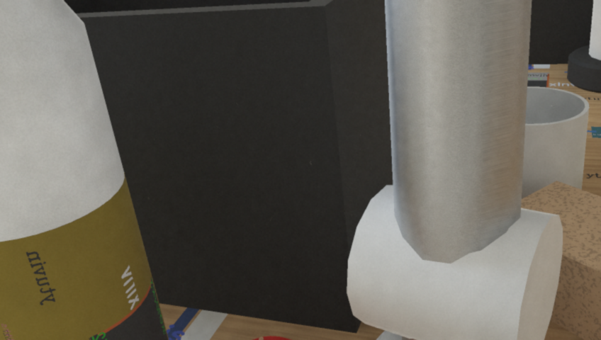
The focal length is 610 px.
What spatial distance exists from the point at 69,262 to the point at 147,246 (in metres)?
0.170

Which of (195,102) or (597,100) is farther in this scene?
(597,100)

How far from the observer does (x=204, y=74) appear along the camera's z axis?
36.7 cm

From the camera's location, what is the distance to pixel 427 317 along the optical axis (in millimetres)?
280

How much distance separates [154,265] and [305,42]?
0.216m

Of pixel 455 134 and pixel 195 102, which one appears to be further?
pixel 195 102

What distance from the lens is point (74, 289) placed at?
0.285 meters

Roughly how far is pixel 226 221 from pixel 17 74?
193 millimetres

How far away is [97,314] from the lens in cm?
29.6

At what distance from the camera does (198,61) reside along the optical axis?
0.364 metres

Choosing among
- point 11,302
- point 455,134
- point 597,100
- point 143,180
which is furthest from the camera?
point 597,100

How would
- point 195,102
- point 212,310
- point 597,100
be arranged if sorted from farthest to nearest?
1. point 597,100
2. point 212,310
3. point 195,102

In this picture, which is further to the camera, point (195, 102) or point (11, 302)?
point (195, 102)

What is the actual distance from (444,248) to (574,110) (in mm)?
295

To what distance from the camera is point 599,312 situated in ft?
1.207

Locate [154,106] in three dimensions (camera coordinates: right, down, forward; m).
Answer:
(-0.093, -0.040, 0.390)

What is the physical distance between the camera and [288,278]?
0.415 metres

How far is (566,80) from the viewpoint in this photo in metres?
0.813

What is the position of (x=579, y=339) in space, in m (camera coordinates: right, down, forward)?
(0.176, 0.107, 0.387)

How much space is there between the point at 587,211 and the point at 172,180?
28.2cm

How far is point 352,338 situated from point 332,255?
0.063 meters

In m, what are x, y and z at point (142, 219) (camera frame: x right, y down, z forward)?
(-0.113, 0.036, 0.439)

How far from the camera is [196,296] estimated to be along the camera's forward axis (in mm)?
455
